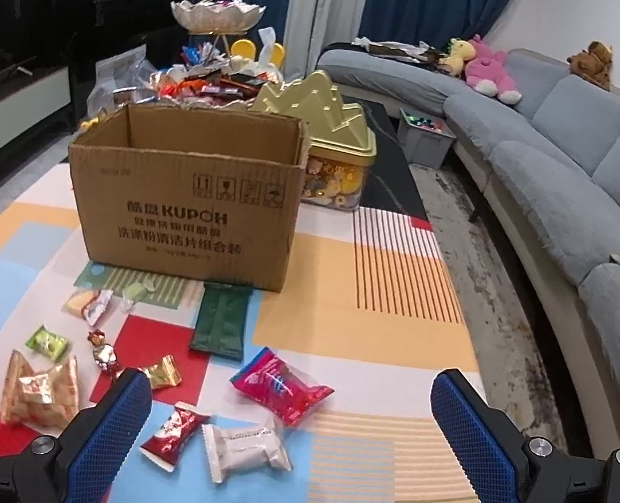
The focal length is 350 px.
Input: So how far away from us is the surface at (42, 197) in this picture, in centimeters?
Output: Looks like 44.8 cm.
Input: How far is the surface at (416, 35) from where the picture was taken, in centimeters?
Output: I'd estimate 228.8 cm.
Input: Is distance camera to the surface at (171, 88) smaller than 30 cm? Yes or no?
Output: No
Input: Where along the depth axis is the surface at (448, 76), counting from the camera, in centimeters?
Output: Roughly 203.3 cm from the viewpoint.
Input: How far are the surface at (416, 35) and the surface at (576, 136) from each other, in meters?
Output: Best guess: 1.516 m.
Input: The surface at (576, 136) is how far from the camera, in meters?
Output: Approximately 1.359 m.
